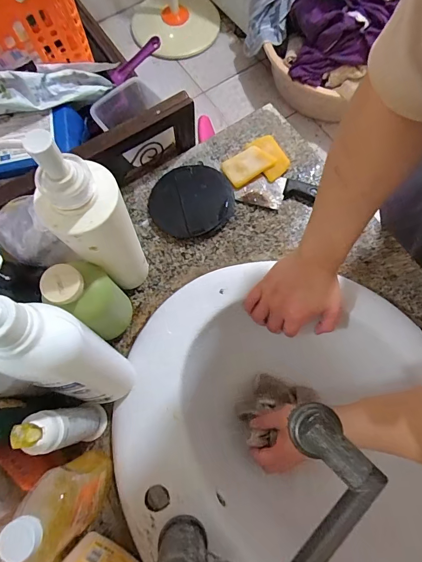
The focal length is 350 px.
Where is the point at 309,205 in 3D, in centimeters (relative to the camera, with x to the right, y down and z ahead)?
(15.1, -11.6, 54.3)

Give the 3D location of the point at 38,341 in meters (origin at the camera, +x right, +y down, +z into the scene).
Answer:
(-0.133, 0.047, 0.274)

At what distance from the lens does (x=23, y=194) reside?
0.45 meters

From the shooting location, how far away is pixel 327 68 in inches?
46.84

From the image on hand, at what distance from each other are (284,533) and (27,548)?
31.1 centimetres

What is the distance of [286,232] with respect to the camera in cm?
53.0

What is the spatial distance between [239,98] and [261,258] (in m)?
1.24

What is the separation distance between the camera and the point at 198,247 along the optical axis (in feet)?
1.73

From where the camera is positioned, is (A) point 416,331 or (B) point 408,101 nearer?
(B) point 408,101

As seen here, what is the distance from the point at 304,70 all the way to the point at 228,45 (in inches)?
20.84

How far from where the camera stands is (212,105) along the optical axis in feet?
4.86

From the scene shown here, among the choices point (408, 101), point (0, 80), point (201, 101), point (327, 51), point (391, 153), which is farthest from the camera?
point (201, 101)

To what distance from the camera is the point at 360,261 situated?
51.3 cm

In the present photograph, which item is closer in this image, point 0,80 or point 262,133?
point 0,80

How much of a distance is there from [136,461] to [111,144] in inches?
15.91

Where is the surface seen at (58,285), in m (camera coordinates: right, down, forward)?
(-0.148, 0.004, 0.344)

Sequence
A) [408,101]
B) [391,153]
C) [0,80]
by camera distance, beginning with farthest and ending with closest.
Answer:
[0,80]
[391,153]
[408,101]

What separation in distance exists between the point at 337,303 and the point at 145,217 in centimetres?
30.4

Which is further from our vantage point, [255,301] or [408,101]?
[255,301]

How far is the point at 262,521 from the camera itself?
0.45 m

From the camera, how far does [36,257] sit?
0.40 metres

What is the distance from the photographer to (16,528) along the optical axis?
0.917 feet

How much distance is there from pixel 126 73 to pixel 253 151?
0.866 ft
